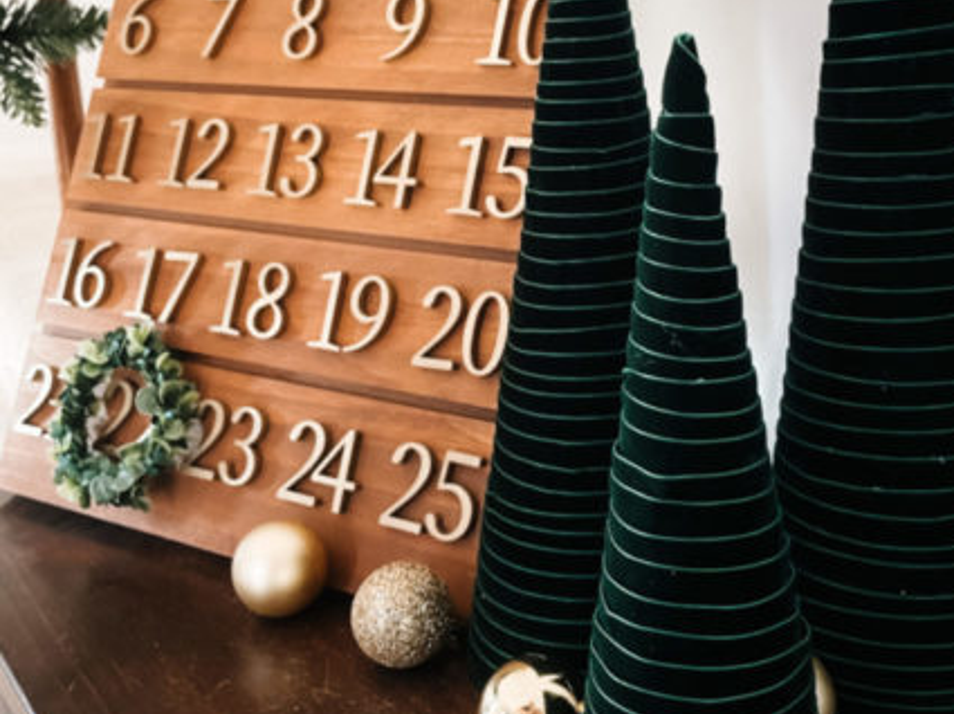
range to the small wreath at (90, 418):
78.2 centimetres.
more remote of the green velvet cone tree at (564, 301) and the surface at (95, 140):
The surface at (95, 140).
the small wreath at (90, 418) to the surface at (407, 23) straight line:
25.6 centimetres.
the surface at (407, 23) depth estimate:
74.2 centimetres.
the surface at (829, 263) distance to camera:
55.8 centimetres.
